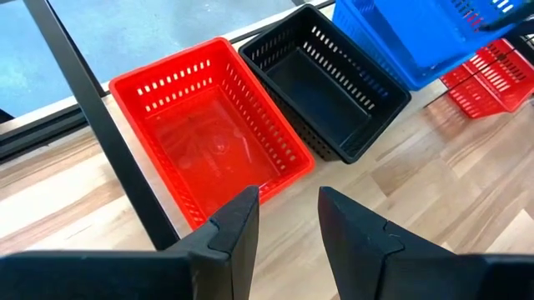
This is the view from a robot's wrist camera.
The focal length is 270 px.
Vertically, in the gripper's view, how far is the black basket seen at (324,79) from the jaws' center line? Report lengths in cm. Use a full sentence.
Viewed through the wrist-mounted camera, the black basket seen at (324,79) is displaced vertically from the gripper's boresight by 2.5 centimetres up.
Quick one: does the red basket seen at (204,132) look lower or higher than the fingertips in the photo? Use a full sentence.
In the photo, the red basket seen at (204,132) appears higher than the fingertips.
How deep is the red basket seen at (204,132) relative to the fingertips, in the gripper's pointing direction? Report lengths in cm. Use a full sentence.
The axial distance from the jaws to the red basket seen at (204,132) is 18.2 centimetres.
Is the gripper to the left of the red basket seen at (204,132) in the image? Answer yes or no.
No.
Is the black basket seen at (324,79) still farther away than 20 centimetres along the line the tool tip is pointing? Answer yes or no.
Yes.
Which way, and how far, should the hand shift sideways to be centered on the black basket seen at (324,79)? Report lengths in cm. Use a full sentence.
Compared with the fingertips, the black basket seen at (324,79) sits off to the side by 6.0 centimetres right.
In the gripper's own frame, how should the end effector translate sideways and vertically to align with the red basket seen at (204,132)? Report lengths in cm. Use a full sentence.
To center the red basket seen at (204,132) on the tool axis, the gripper moves 7.9 centimetres left and 2.3 centimetres down.
